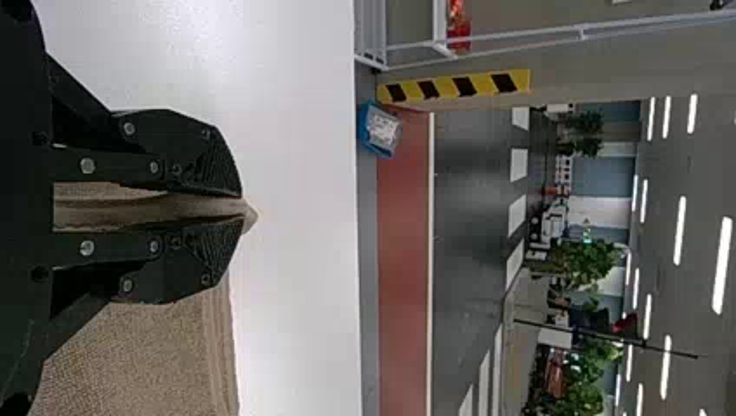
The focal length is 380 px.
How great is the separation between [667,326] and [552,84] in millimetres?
7994

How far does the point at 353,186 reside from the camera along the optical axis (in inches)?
17.31

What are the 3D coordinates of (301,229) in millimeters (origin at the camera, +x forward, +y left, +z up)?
(369, 66, -23)

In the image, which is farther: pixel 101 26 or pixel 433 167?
pixel 433 167

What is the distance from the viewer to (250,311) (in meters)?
0.320

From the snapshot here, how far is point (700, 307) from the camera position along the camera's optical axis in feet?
18.027

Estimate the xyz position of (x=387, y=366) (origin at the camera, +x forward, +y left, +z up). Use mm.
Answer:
(2501, -132, -1070)

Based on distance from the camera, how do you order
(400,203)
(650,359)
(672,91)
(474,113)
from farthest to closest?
(650,359), (474,113), (400,203), (672,91)

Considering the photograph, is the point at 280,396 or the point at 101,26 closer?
the point at 101,26

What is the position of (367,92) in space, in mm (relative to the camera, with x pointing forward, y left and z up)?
(2018, 6, 612)

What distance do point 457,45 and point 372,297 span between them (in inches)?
56.56

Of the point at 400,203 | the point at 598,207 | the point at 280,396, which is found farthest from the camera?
the point at 598,207

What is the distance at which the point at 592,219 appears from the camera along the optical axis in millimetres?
13772

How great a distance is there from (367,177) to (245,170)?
1.810m

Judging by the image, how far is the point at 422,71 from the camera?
1923mm

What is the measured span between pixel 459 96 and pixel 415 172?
0.882 m

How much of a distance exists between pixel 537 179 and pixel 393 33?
864.0 cm

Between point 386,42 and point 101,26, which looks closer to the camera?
point 101,26

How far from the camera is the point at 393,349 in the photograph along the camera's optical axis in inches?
100.61

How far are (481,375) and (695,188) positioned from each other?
477.3 centimetres

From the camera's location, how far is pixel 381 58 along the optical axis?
1.958m

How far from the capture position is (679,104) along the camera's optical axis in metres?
7.488

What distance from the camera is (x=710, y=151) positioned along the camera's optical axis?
217.95 inches
